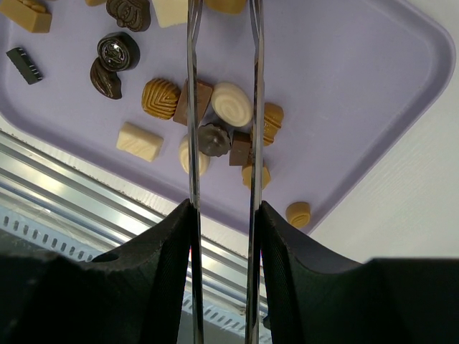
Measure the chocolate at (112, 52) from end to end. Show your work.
Physical size ≈ 2.8 cm
Endpoints: (99, 56), (137, 47)
Apparent size = √((137 − 99)² + (56 − 47)²) = 39 px
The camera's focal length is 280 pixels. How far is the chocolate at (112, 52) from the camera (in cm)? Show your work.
Depth = focal length × physical size / apparent size = 280 × 2.8 / 39 = 20.1 cm
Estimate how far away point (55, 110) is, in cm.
24.0
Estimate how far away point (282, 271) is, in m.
0.073
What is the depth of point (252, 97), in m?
0.221
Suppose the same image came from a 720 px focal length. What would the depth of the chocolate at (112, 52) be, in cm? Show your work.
Depth = focal length × physical size / apparent size = 720 × 2.8 / 39 = 51.7 cm
